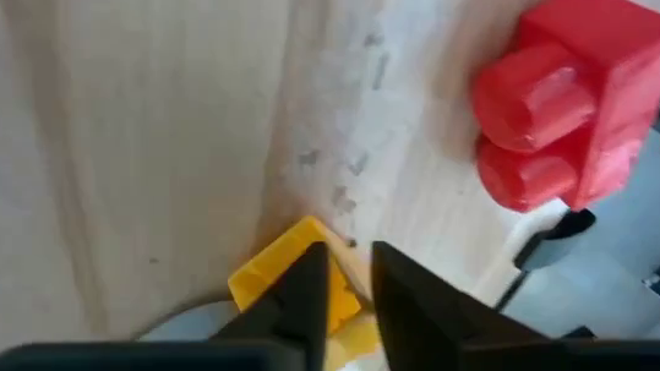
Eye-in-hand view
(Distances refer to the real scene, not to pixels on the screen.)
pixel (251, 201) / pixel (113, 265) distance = 4.0 cm
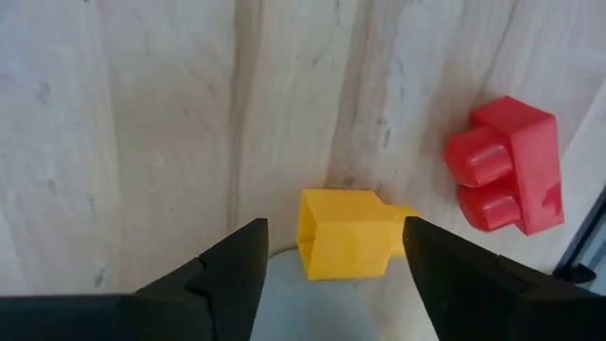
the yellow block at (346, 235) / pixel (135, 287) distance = 12.0 cm
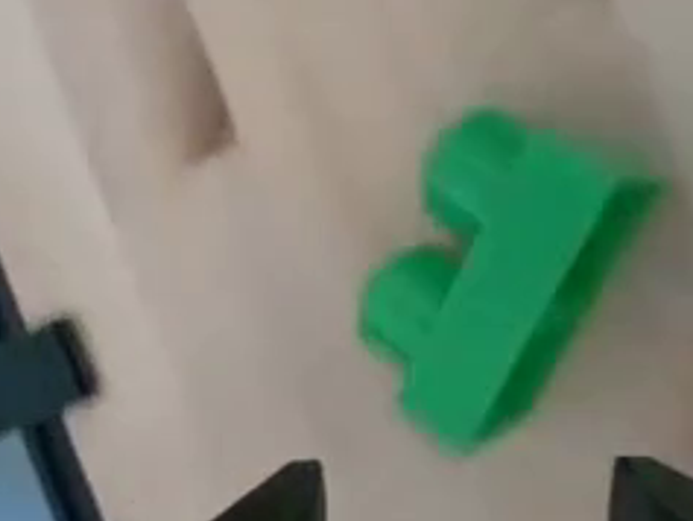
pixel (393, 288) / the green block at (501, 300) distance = 2.7 cm
